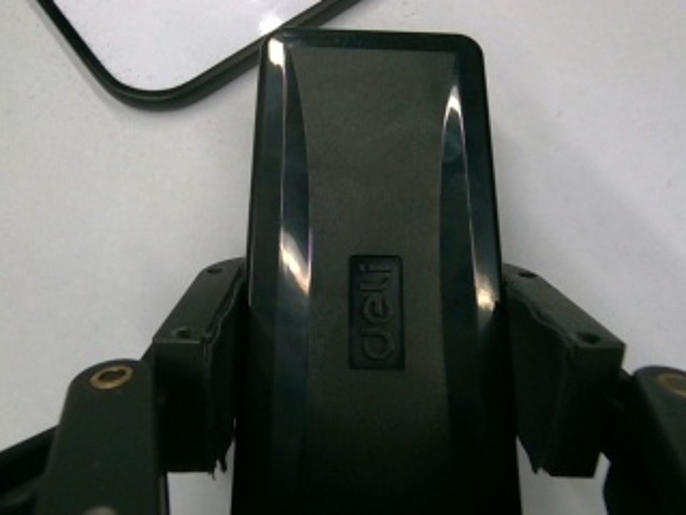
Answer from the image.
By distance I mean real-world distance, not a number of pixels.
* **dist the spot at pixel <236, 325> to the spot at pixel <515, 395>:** 2 inches
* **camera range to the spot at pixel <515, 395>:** 3 inches
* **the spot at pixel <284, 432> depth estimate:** 3 inches
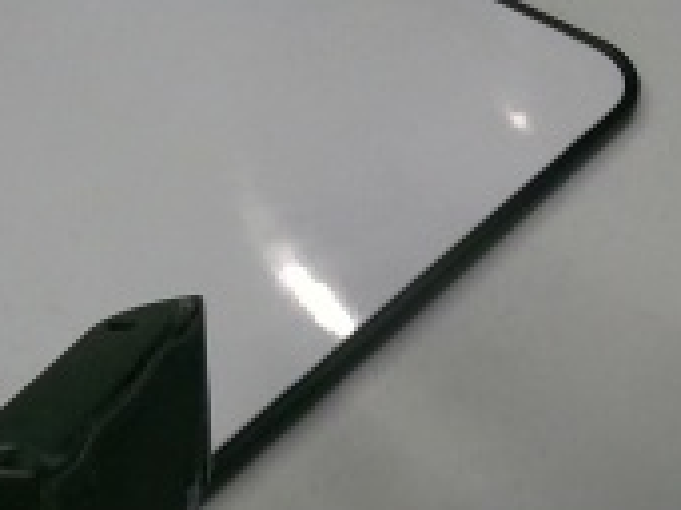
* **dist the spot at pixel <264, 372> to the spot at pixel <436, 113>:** 3 inches
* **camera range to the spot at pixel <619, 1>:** 9 inches
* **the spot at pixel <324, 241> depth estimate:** 7 inches
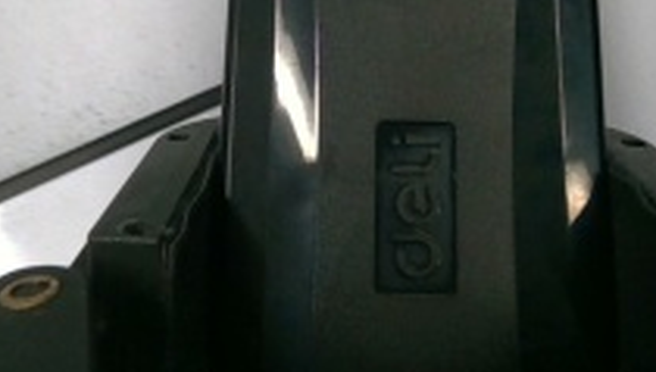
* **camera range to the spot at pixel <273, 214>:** 3 inches
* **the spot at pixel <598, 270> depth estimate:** 3 inches
